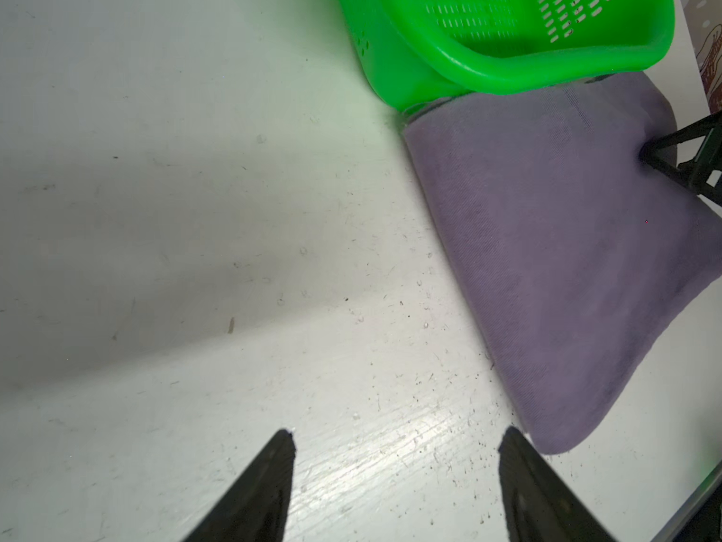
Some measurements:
Operator: camera to the basket at (557, 75) distance pls
Report lengths in centimeters. Tell me briefly.
Robot: 16.2cm or so.
Operator: does pixel (176, 261) sit closer to the lens than pixel (641, 4) does
Return a boolean.
Robot: True
Operator: Range to pixel (542, 238) in centimeters? Answer in a sentence.
Robot: The camera is 24.5cm from pixel (542, 238).
Operator: In the actual world, the basket at (557, 75) is how far from pixel (309, 390) in centimeters? Tell me briefly.
Robot: 22.0cm or so.
Operator: Is it the case that pixel (500, 151) is closer to the camera than pixel (128, 368)? Return a boolean.
Robot: False
Operator: From the viewpoint of this shot, is pixel (309, 390) under 10cm away? Return a boolean.
Robot: False
Operator: Does pixel (43, 390) fall at a range of less than 40cm from the camera? Return a boolean.
Robot: True
